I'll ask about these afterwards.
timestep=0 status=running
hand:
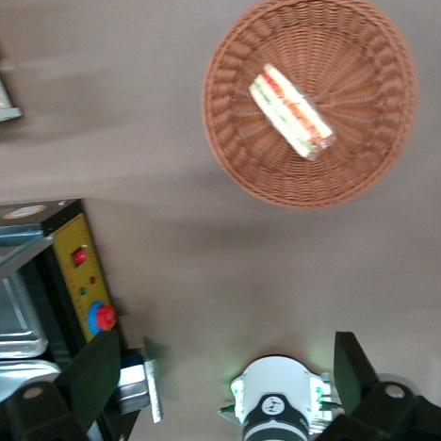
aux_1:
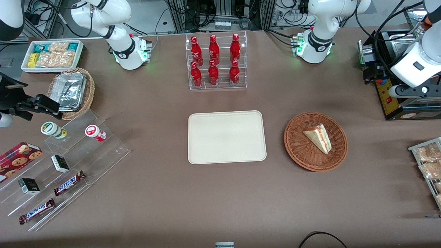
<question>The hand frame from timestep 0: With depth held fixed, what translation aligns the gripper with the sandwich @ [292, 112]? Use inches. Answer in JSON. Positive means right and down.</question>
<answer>{"right_in": 2.3, "down_in": -5.4}</answer>
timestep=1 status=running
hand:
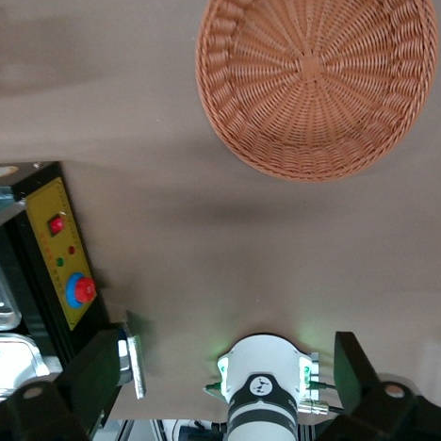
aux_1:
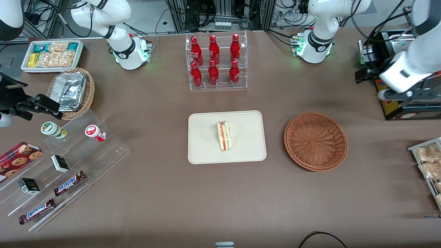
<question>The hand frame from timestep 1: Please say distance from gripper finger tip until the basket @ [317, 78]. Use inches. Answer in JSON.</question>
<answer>{"result_in": 16.6}</answer>
